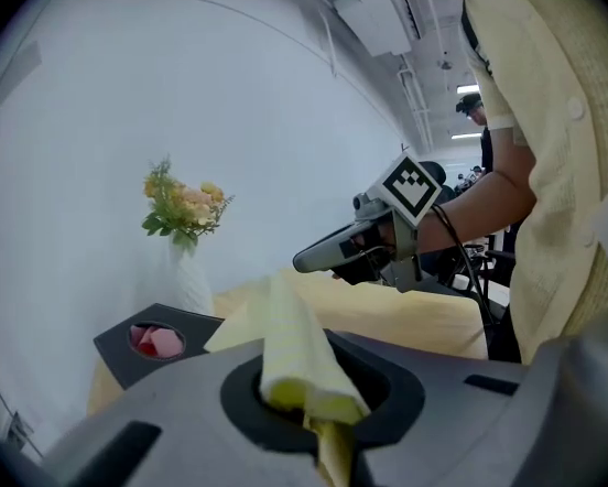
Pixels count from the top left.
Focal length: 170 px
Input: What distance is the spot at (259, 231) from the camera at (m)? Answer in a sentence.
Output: In camera coordinates, the spot at (259, 231) has a depth of 0.649 meters.
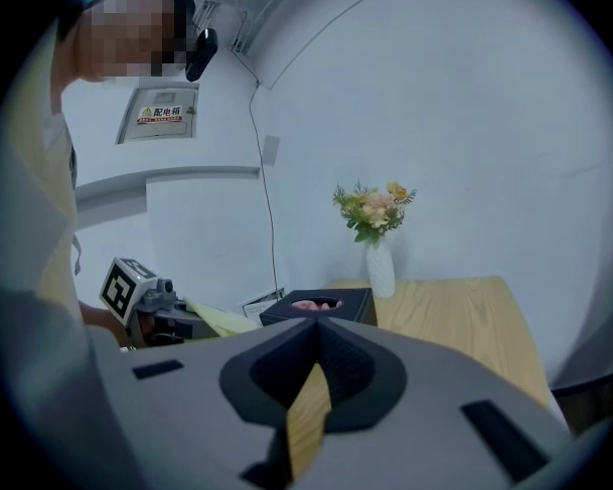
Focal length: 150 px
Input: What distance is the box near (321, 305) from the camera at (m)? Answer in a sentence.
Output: In camera coordinates, the box near (321, 305) has a depth of 0.290 meters.
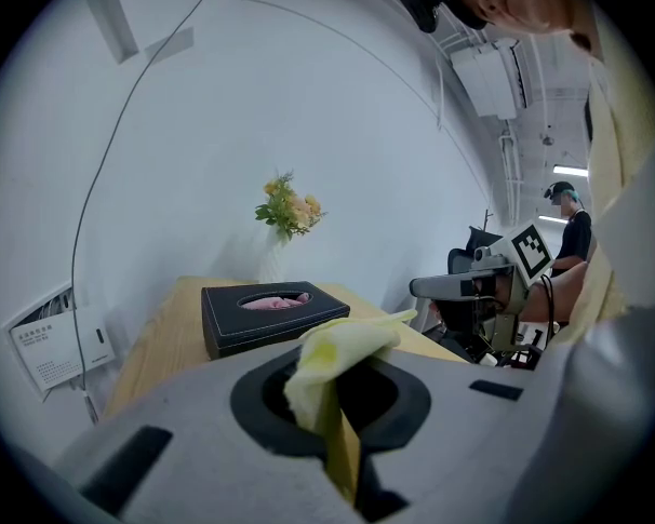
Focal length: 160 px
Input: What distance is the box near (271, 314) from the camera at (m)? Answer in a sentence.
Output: In camera coordinates, the box near (271, 314) has a depth of 0.191 meters.
